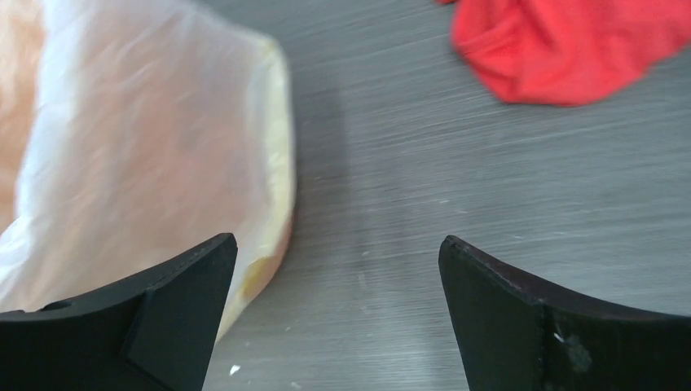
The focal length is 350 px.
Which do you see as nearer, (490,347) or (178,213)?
(490,347)

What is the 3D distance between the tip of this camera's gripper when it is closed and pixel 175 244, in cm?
7.8

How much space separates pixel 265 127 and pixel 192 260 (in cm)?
14.1

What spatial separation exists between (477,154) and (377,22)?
18.4cm

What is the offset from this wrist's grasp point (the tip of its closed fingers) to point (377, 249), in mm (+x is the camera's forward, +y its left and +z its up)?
(182, -37, -29)

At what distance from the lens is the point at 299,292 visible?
0.34 metres

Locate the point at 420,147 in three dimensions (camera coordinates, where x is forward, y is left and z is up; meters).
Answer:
(0.342, -0.077, 0.051)

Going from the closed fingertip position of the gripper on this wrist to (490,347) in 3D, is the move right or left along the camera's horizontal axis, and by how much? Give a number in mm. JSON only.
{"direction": "right", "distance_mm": 46}

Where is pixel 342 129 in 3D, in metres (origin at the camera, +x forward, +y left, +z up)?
(0.368, -0.001, 0.074)

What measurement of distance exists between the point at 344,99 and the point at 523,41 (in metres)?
0.18

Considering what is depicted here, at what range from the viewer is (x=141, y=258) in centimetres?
15.3

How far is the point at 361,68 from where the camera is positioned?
0.38 m

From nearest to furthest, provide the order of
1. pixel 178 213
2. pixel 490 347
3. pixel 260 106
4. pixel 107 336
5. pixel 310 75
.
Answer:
pixel 107 336 → pixel 490 347 → pixel 178 213 → pixel 260 106 → pixel 310 75

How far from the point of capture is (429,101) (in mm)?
350

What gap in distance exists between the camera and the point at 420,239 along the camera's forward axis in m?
0.32

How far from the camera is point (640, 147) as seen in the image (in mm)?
294

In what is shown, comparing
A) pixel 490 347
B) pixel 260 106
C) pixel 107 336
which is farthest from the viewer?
pixel 260 106

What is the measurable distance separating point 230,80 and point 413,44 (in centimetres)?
23.1

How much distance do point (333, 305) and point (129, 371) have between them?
264 millimetres

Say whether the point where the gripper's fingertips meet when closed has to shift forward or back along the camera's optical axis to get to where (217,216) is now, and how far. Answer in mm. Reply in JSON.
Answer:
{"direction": "forward", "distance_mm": 44}

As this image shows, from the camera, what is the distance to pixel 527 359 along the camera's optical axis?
0.08 meters

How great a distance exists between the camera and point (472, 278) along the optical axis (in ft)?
0.37

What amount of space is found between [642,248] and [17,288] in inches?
15.14

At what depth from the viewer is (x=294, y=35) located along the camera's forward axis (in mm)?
410

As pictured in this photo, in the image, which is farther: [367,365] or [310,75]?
[310,75]

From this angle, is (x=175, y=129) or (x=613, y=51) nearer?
(x=175, y=129)

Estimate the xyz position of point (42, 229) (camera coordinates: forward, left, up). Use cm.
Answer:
(12.3, 10.5, -1.0)
